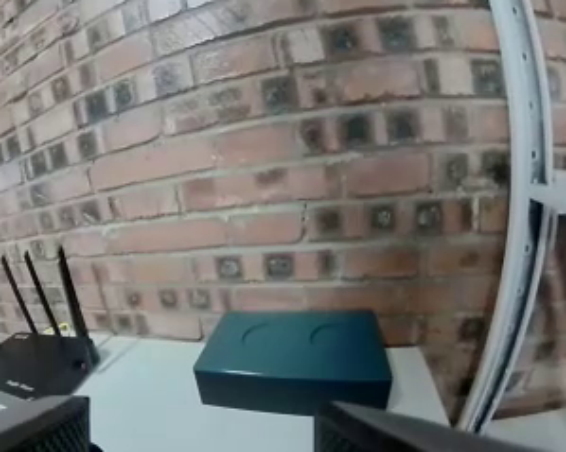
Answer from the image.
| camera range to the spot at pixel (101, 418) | 0.294 meters |
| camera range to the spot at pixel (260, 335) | 0.390 meters |
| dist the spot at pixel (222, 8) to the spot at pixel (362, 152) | 0.278 meters |
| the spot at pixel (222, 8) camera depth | 0.354 meters |
